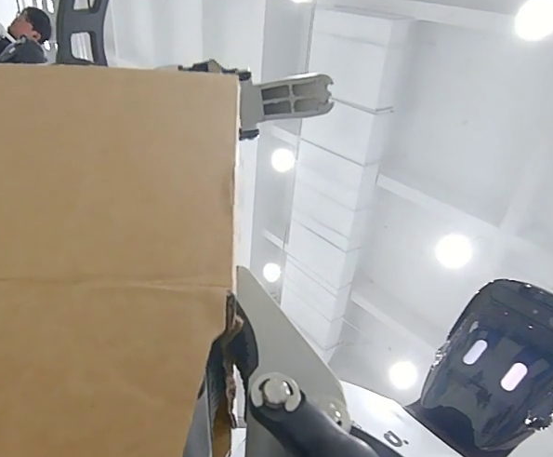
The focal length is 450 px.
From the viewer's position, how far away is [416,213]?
18.473 ft

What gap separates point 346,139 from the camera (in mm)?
5689

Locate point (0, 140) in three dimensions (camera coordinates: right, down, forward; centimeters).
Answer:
(-6.5, -2.1, 10.0)

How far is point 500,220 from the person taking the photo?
5.069m

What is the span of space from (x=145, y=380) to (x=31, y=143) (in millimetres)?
66

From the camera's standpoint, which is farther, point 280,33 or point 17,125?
point 280,33

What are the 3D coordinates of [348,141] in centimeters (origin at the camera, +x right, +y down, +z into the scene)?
(86.1, -105.2, 567.8)

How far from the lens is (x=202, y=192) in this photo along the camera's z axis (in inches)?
3.86

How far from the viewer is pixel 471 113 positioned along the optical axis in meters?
5.095

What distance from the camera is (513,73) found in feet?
15.736

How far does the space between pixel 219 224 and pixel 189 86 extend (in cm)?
5.2

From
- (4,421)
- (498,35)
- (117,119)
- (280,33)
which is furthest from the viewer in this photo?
(280,33)

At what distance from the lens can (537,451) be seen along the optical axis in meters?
4.789

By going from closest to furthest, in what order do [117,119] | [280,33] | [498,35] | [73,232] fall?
[73,232]
[117,119]
[498,35]
[280,33]

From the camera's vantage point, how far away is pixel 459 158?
524.7cm

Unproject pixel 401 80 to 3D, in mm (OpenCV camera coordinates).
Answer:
(1444, -1704, 5511)

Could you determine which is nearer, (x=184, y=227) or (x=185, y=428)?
(x=185, y=428)

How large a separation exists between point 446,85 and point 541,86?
35.96 inches

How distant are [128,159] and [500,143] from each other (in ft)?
17.937

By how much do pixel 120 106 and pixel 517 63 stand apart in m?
5.462

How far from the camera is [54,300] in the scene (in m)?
0.075
